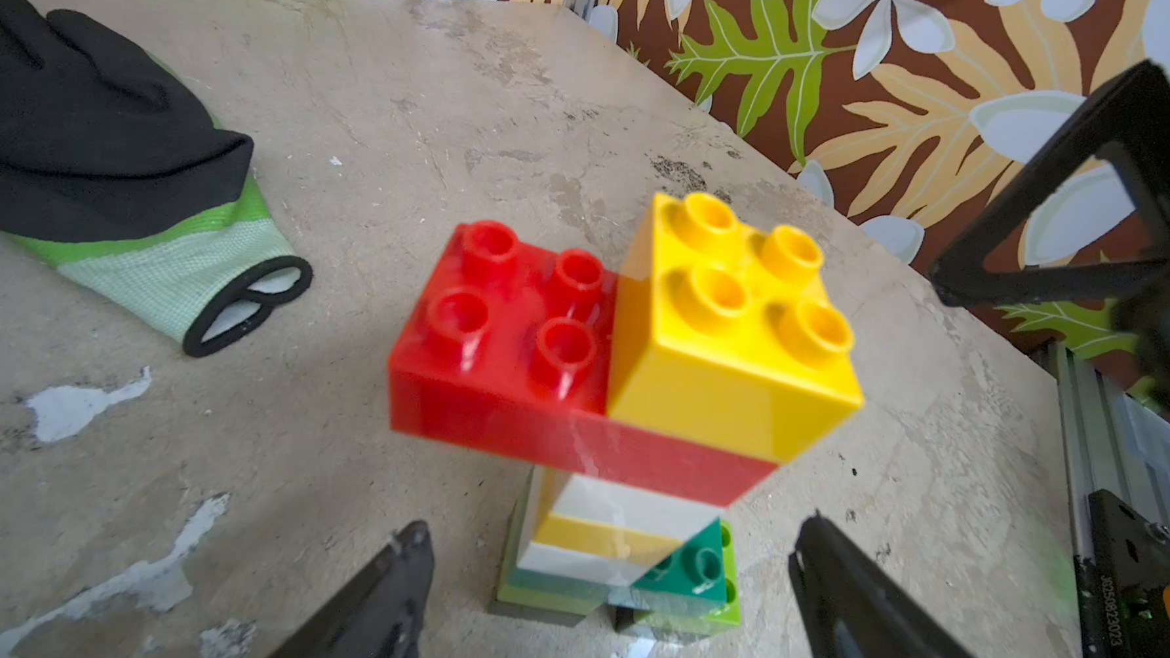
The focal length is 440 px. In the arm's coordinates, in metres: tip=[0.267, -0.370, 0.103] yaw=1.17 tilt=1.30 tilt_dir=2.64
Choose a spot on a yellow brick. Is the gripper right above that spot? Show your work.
Yellow brick: at (731, 339)
Going straight down, the gripper lands at: (624, 544)
Offset right in the image ≈ -0.006 m, ignoring height (the point only appears right of the landing spot because of the viewpoint)
Offset up in the image ≈ 0.004 m
Image right, in the arm's axes = (cos(yaw), sin(yaw)) = (cos(1.17), sin(1.17)) = (0.390, 0.921)
Image up, in the arm's axes = (-sin(yaw), cos(yaw)) = (-0.921, 0.390)
Move = offset right × image right + offset up × image up = -0.006 × (0.390, 0.921) + 0.004 × (-0.921, 0.390) = (-0.006, -0.004) m
Target = tip + move = (0.267, -0.370) + (-0.006, -0.004) = (0.261, -0.374) m
Distance to move = √((-0.006)² + (-0.004)²) = 0.007 m
Lined up (within 0.02 m)? 0.007 < 0.02, so yes
